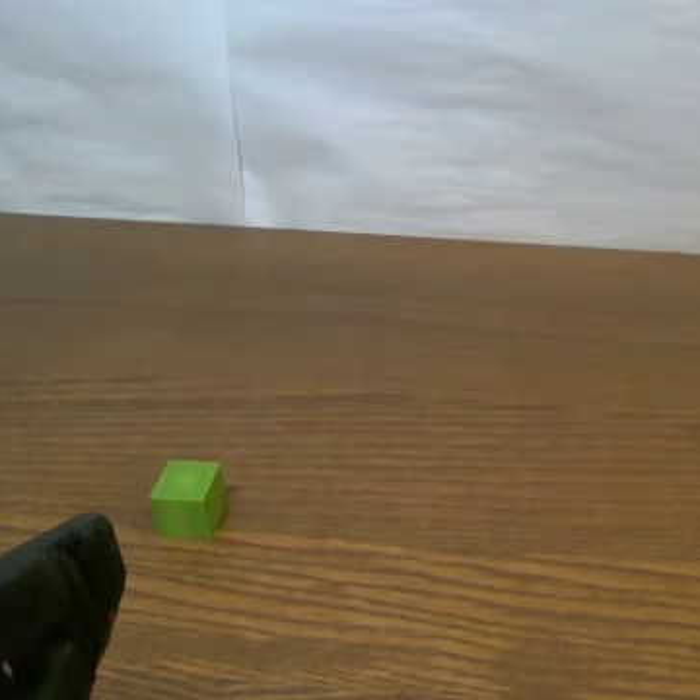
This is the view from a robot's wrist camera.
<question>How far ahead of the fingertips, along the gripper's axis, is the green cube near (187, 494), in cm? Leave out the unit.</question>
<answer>16.1</answer>
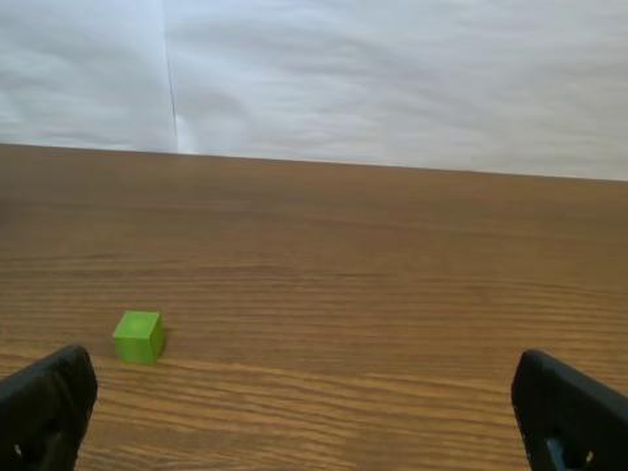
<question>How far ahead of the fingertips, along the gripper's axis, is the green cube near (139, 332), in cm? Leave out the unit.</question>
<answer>16.2</answer>
